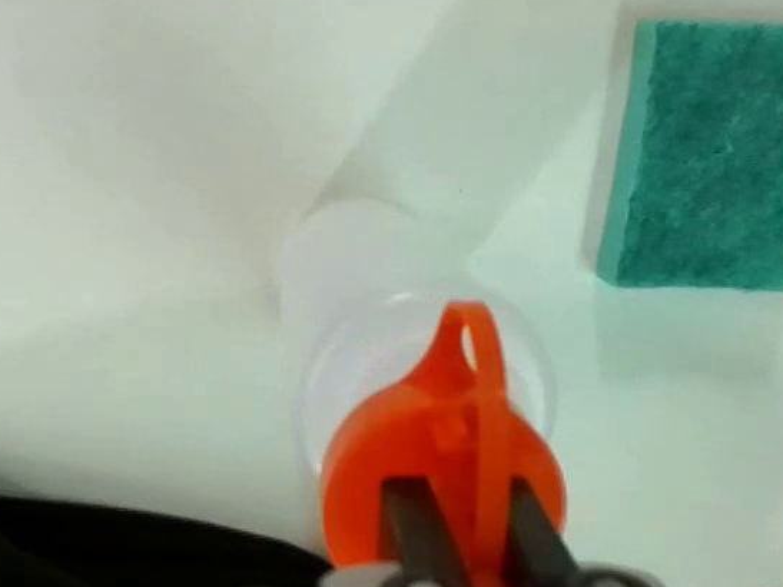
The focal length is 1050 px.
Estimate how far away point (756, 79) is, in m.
0.323
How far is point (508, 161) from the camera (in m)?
0.343
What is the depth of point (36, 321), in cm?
35.8
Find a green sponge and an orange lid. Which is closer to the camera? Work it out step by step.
Green sponge: at (733, 83), depth ≈ 32.4 cm
Orange lid: at (441, 431), depth ≈ 16.5 cm
Compare the depths: 16.5 < 32.4
Closer to the camera: orange lid
